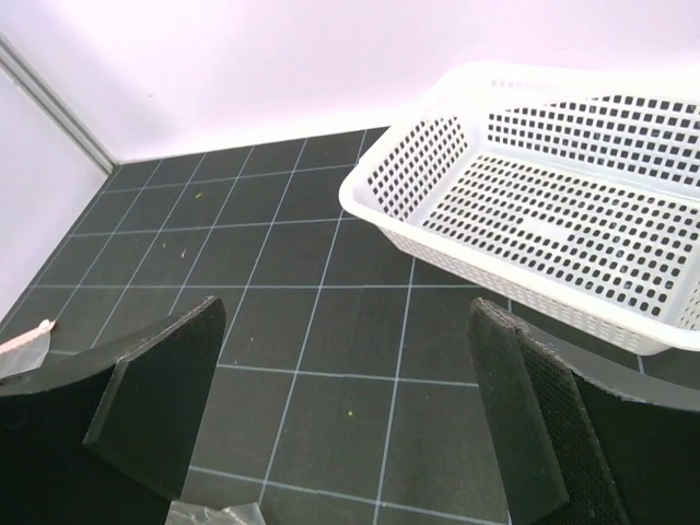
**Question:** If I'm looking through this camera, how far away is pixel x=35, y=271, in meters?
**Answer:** 0.720 m

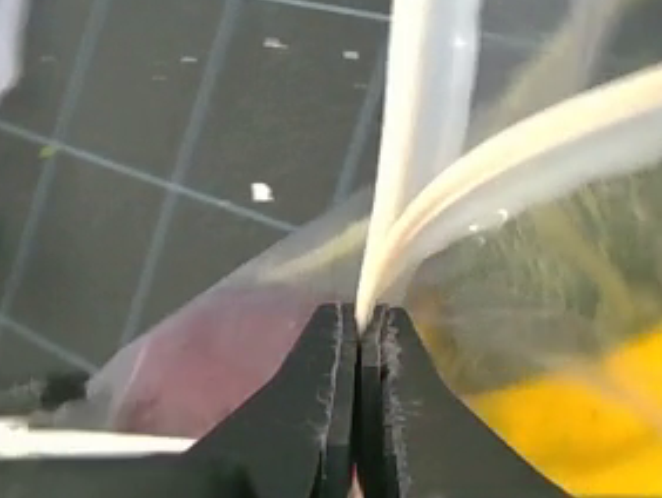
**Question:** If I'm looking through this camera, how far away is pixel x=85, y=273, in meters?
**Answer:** 0.520 m

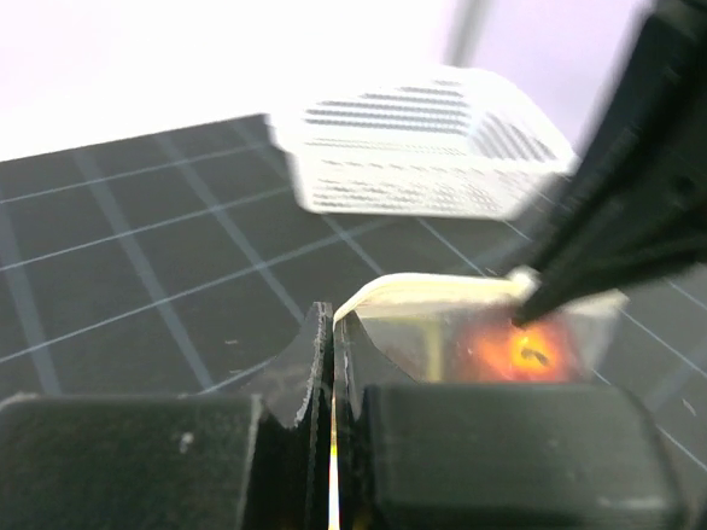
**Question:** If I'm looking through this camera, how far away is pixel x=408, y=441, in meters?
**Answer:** 0.034 m

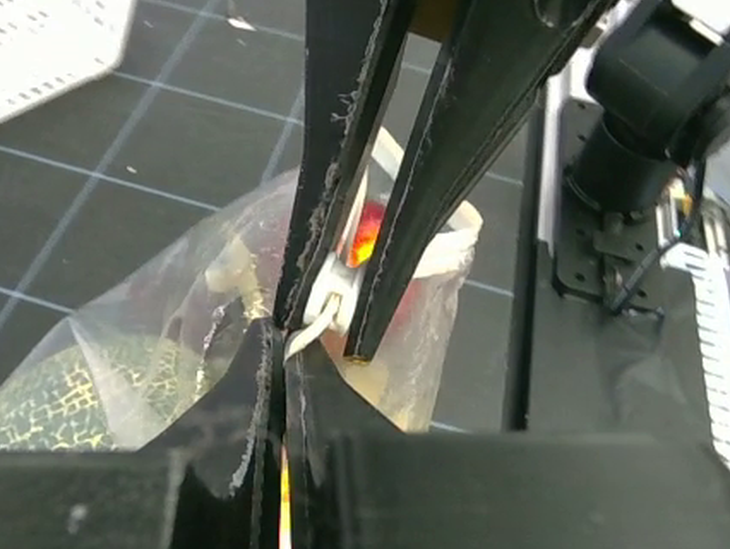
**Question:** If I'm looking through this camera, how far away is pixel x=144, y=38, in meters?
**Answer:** 0.532 m

